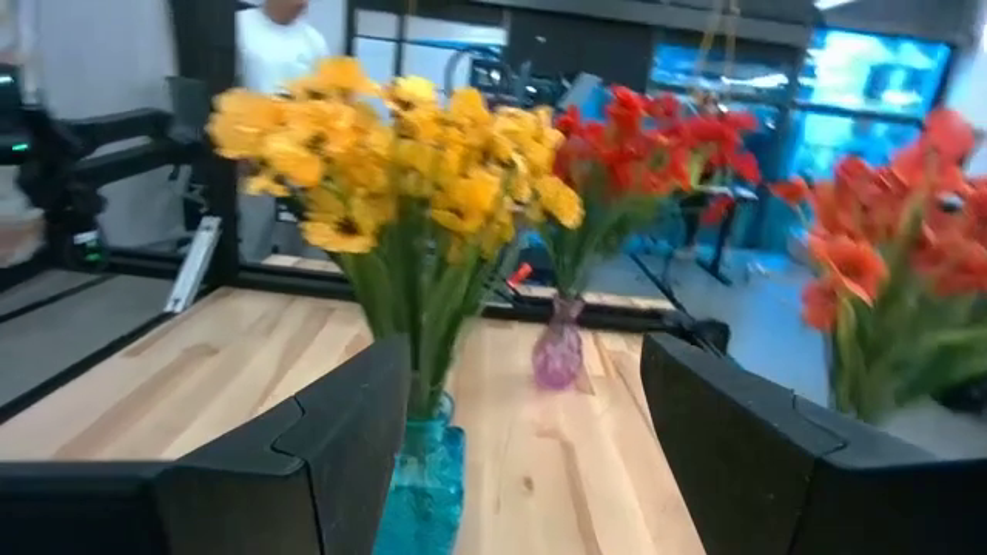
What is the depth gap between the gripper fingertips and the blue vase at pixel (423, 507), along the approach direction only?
124 millimetres

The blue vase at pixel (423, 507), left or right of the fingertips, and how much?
49 millimetres left

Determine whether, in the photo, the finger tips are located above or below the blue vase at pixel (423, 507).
above

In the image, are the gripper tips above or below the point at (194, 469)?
above

